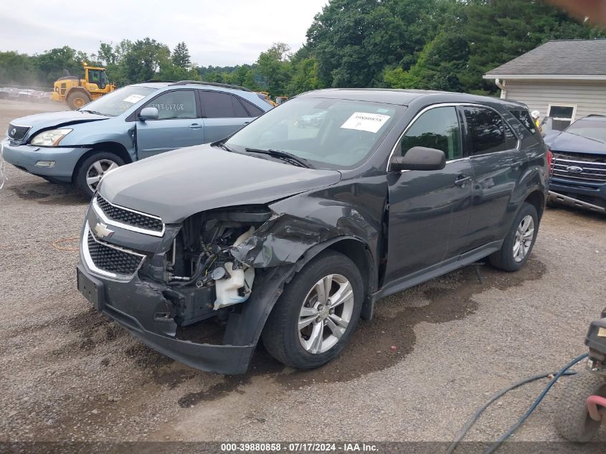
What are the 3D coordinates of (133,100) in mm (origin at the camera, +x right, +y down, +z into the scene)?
(-2723, -2031, 8180)

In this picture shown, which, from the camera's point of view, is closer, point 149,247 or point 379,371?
point 149,247

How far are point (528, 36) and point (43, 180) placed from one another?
29744 mm

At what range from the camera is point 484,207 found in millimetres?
4676

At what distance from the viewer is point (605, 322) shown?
263 cm

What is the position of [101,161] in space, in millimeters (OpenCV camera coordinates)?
(-2995, -970, 7555)

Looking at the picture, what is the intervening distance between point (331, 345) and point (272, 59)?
203 ft

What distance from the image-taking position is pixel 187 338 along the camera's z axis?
12.1ft

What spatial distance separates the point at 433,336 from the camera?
4113mm

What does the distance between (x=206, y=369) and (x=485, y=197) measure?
299 centimetres

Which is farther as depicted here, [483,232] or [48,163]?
[48,163]

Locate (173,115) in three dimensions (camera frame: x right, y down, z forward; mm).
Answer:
(-2101, -1821, 8273)

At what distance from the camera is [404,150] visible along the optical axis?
3906 mm

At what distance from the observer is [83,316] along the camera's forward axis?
13.2 ft

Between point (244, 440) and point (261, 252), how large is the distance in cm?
104

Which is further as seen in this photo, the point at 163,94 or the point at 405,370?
the point at 163,94

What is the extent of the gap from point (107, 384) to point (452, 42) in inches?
1462

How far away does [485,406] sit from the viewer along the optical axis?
3.21m

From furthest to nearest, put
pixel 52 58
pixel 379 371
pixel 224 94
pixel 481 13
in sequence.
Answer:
pixel 52 58, pixel 481 13, pixel 224 94, pixel 379 371

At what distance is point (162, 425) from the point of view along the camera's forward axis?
288 cm

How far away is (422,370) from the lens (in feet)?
11.8

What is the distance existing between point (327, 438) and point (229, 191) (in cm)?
155

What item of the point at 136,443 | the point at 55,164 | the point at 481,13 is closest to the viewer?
the point at 136,443
